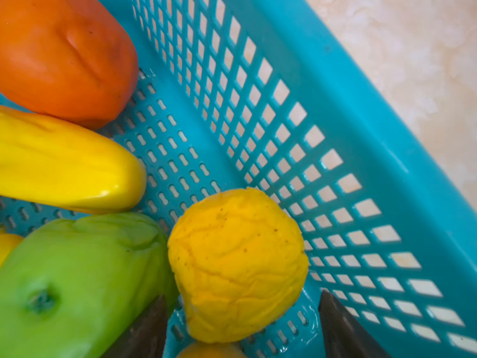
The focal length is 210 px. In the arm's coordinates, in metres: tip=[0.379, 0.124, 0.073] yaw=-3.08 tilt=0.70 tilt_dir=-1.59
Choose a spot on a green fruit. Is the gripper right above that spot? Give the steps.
Green fruit: pixel (85, 273)
Spot straight below the gripper: (241, 308)
Offset right in the image ≈ -0.054 m
Offset up in the image ≈ 0.016 m
Image right, in the arm's axes = (cos(yaw), sin(yaw)) = (cos(-3.08), sin(-3.08)) = (-0.998, -0.062)
Image up, in the arm's axes = (-sin(yaw), cos(yaw)) = (0.062, -0.998)
Move = offset right × image right + offset up × image up = -0.054 × (-0.998, -0.062) + 0.016 × (0.062, -0.998) = (0.055, -0.013) m
Goal = tip + move = (0.379, 0.124) + (0.055, -0.013) = (0.434, 0.111) m
Distance to move = √(0.055² + (-0.013)²) = 0.057 m
Lined up (within 0.02 m)? 0.057 ≥ 0.02, so no
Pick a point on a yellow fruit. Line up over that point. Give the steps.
Yellow fruit: pixel (238, 260)
Spot straight below the gripper: (241, 308)
Offset right in the image ≈ -0.003 m
Offset up in the image ≈ 0.020 m
Image right, in the arm's axes = (cos(yaw), sin(yaw)) = (cos(-3.08), sin(-3.08)) = (-0.998, -0.062)
Image up, in the arm's axes = (-sin(yaw), cos(yaw)) = (0.062, -0.998)
Move = offset right × image right + offset up × image up = -0.003 × (-0.998, -0.062) + 0.020 × (0.062, -0.998) = (0.004, -0.020) m
Goal = tip + move = (0.379, 0.124) + (0.004, -0.020) = (0.383, 0.104) m
Distance to move = √(0.004² + (-0.020)²) = 0.02040 m
Lined up to begin with (within 0.02 m)? 0.02040 ≥ 0.02, so no
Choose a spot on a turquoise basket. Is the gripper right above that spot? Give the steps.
Turquoise basket: pixel (255, 107)
Spot straight below the gripper: (241, 308)
Offset right in the image ≈ 0.005 m
Offset up in the image ≈ 0.087 m
Image right, in the arm's axes = (cos(yaw), sin(yaw)) = (cos(-3.08), sin(-3.08)) = (-0.998, -0.062)
Image up, in the arm's axes = (-sin(yaw), cos(yaw)) = (0.062, -0.998)
Move = offset right × image right + offset up × image up = 0.005 × (-0.998, -0.062) + 0.087 × (0.062, -0.998) = (0.000, -0.087) m
Goal = tip + move = (0.379, 0.124) + (0.000, -0.087) = (0.379, 0.037) m
Distance to move = √(0.000² + (-0.087)²) = 0.087 m
Lined up (within 0.02 m)? 0.087 ≥ 0.02, so no
